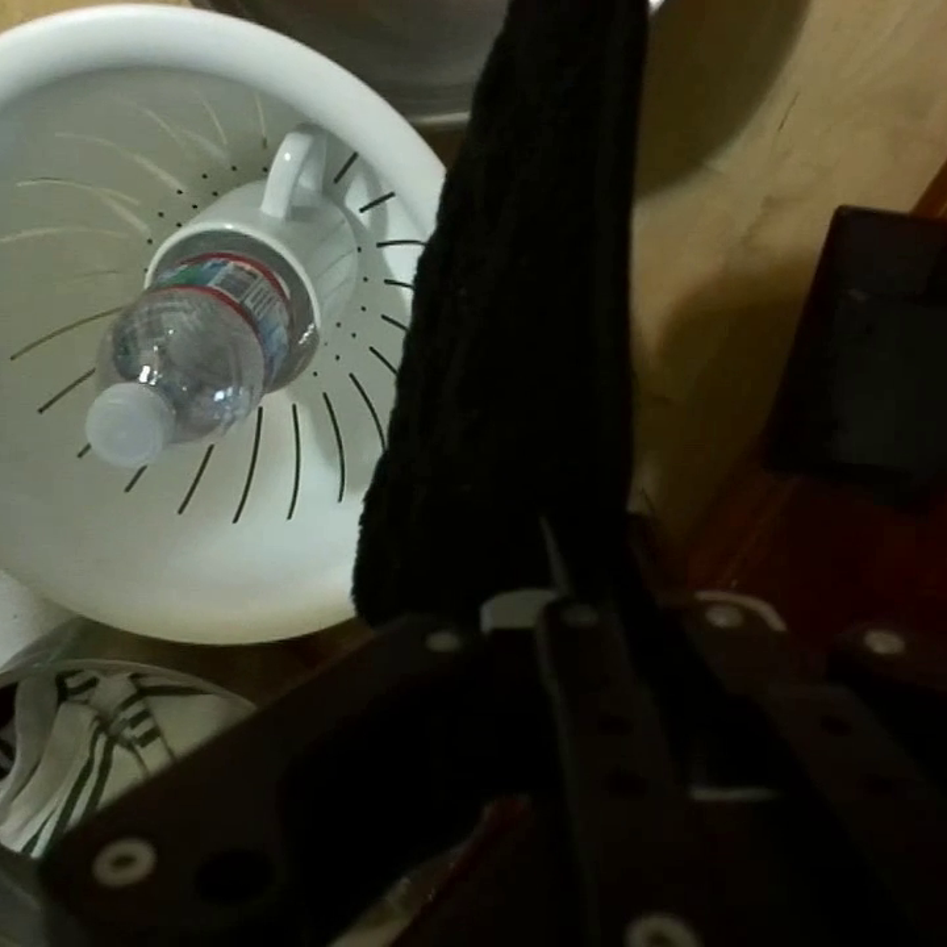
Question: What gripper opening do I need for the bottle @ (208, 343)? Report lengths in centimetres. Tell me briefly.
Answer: It measures about 6.0 cm.

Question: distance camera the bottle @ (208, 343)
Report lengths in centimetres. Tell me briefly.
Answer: It's roughly 36.0 cm from the lens.

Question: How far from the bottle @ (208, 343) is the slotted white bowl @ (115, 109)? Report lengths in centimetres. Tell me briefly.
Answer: They're about 13.2 cm apart.

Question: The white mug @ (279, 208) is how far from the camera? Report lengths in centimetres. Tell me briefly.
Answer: Close to 42.1 cm.

